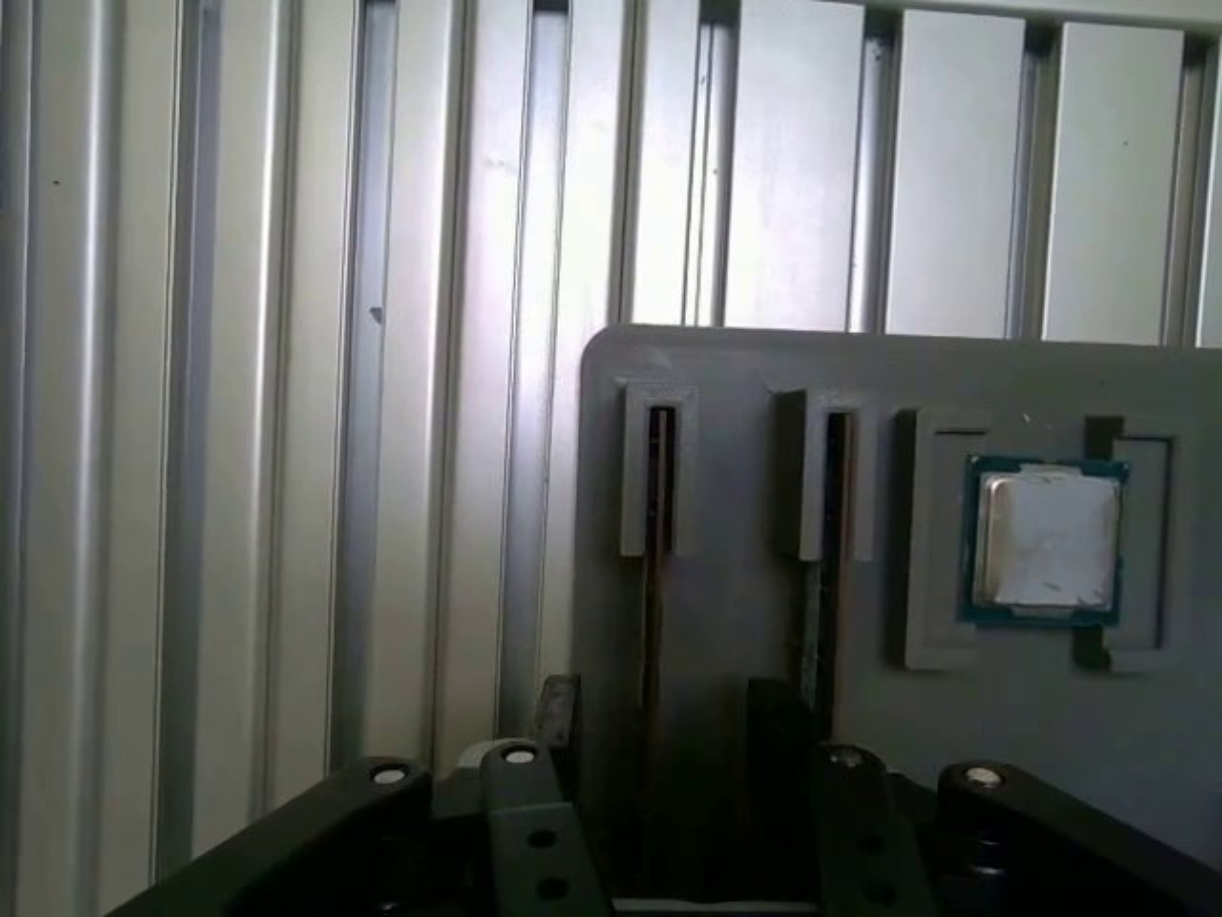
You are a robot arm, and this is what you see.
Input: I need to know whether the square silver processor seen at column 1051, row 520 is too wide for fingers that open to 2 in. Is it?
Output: no
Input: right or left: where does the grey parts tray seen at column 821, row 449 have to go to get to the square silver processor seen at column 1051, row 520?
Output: right
